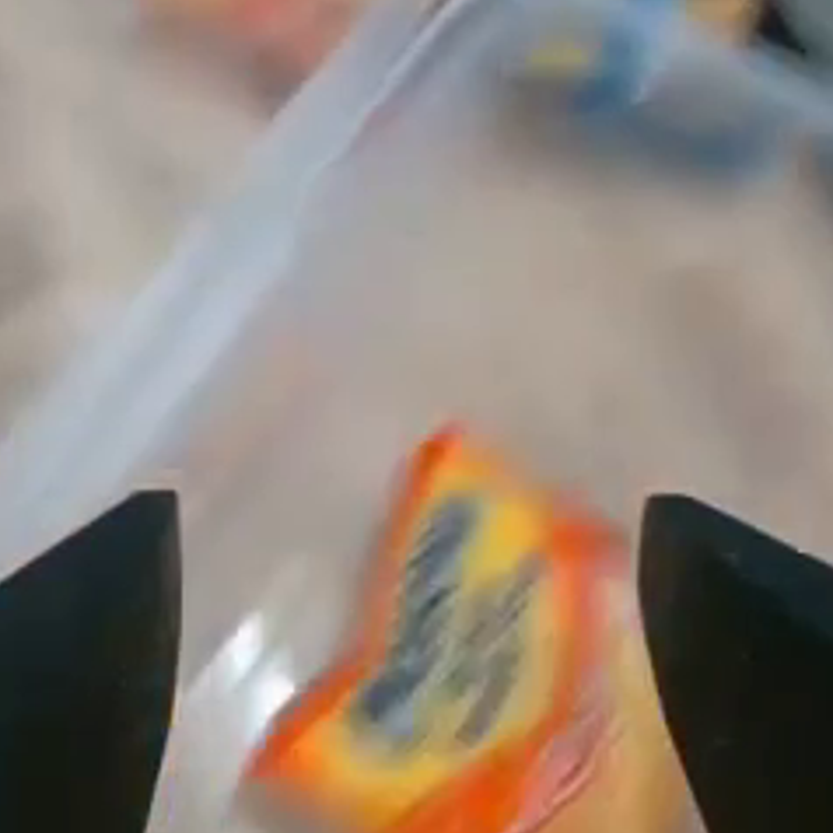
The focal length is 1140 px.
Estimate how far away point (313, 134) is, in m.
0.250
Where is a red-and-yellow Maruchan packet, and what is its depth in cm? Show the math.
Location: (477, 757)
Edge pixels: (352, 640), (679, 815)
Span in pixels = √((679 − 352)² + (815 − 640)²) = 371 px
Actual span ≈ 10.1 cm
Depth = focal length × actual span ÷ span in pixels = 1140 × 10.1 ÷ 371 = 31.0 cm
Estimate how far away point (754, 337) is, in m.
0.426
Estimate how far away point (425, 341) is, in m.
0.404
